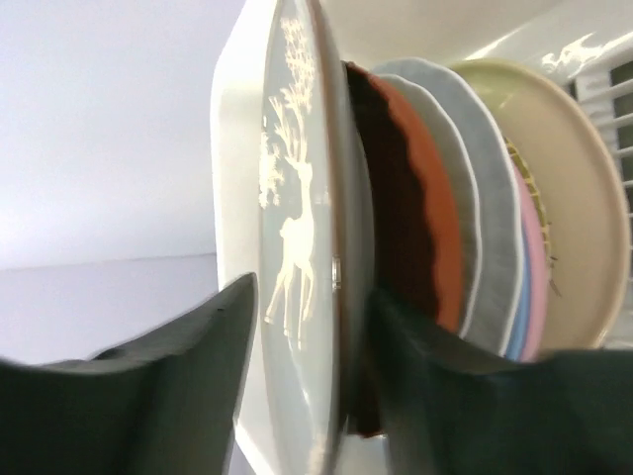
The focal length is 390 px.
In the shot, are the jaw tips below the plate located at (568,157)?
yes
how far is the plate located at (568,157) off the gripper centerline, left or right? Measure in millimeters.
121 right
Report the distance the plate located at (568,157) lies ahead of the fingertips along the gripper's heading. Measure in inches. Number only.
2.5
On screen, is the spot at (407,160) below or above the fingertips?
above
